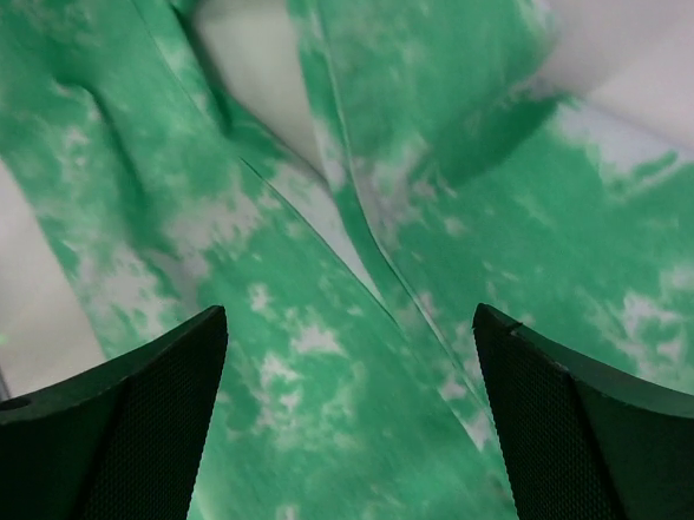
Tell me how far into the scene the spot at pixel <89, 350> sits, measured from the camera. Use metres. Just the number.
0.277
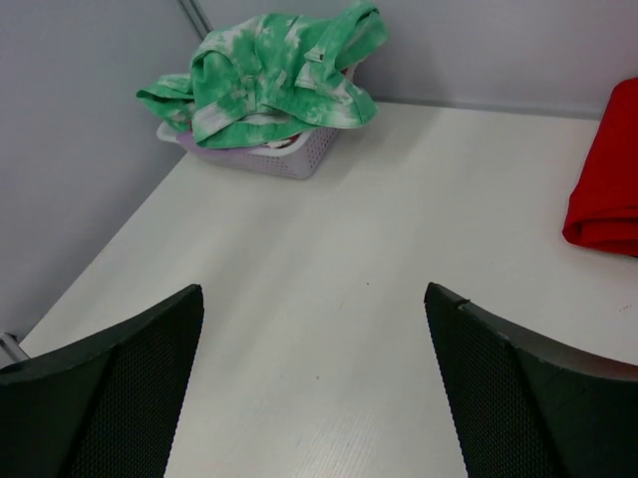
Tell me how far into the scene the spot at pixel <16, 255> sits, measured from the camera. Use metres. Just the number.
0.707
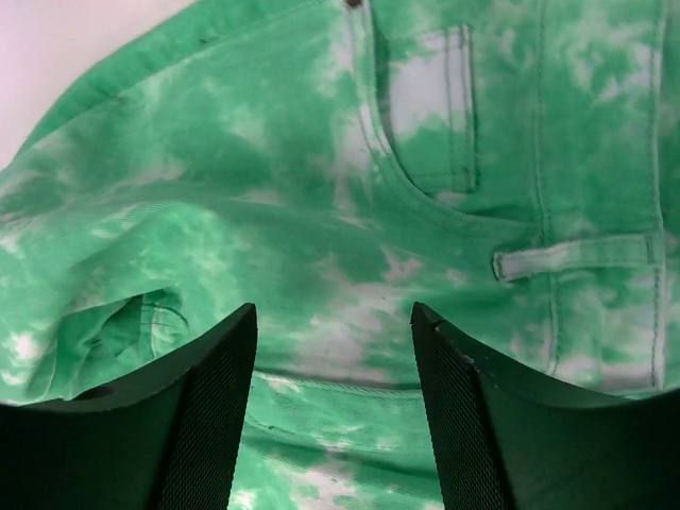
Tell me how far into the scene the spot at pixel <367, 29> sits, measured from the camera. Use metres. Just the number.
0.173
